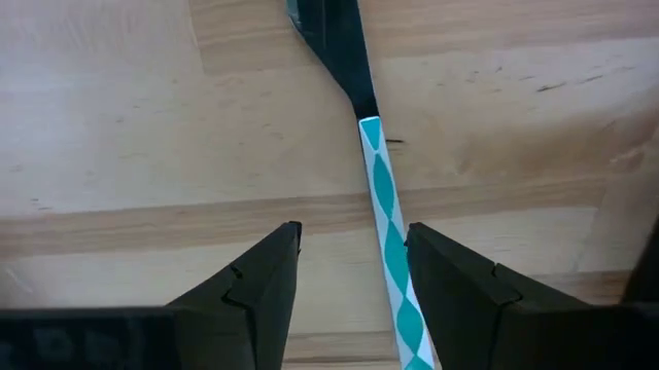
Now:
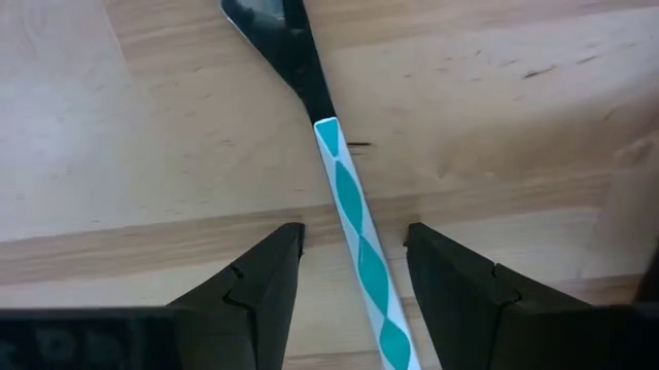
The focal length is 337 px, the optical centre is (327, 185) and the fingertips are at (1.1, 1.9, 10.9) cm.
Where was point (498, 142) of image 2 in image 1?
[513, 145]
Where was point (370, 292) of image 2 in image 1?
[393, 274]
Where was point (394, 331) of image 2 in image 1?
[411, 312]
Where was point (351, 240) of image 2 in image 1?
[381, 226]
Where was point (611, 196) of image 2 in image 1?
[607, 197]
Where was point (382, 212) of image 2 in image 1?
[409, 202]
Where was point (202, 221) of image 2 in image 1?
[247, 203]
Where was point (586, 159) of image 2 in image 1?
[587, 164]
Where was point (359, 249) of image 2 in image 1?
[387, 234]
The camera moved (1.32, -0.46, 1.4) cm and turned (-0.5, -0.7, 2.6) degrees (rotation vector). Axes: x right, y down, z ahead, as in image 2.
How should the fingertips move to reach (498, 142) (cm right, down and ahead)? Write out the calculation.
In image 1: (513, 145)
Lens distortion: small
With the camera's turn undone = (513, 145) rotated by (0.5, 0.7, -2.6) degrees = (517, 133)
Shift in x = 517 - 498 = 19 px
Pixels from centre = 517 - 327 = 190 px
Depth = (focal length · move right - pixels from centre · move ahead) / shift = (337 · 1.32 - 190 · 1.4) / 19 = (444.84 - 266) / 19 = 178.84 / 19 = 9.4 cm
Right of the camera = (x - centre x) · depth / focal length = (498 - 327) · 9.4 / 337 = 4.8 cm
Down from the camera = (y - centre y) · depth / focal length = (142 - 185) · 9.4 / 337 = -1.2 cm
Offset = (right, down, depth) - fingertips = (4.8, -1.2, 9.4) - (1.1, 1.9, 10.9) = (3.7, -3.1, -1.5) cm
Between the fingers? no
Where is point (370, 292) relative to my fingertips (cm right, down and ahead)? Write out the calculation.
In image 1: (393, 274)
Lens distortion: small
With the camera's turn undone = (393, 274) rotated by (0.5, 0.7, -2.6) degrees = (401, 268)
Shift in x = 401 - 370 = 31 px
Pixels from centre = 401 - 327 = 74 px
Depth = (focal length · move right - pixels from centre · move ahead) / shift = (337 · 1.32 - 74 · 1.4) / 31 = (444.84 - 103.6) / 31 = 341.24 / 31 = 11.0 cm
Right of the camera = (x - centre x) · depth / focal length = (370 - 327) · 11.0 / 337 = 1.4 cm
Down from the camera = (y - centre y) · depth / focal length = (292 - 185) · 11.0 / 337 = 3.5 cm
Offset = (right, down, depth) - fingertips = (1.4, 3.5, 11.0) - (1.1, 1.9, 10.9) = (0.3, 1.6, 0.1) cm
Between the fingers? maybe
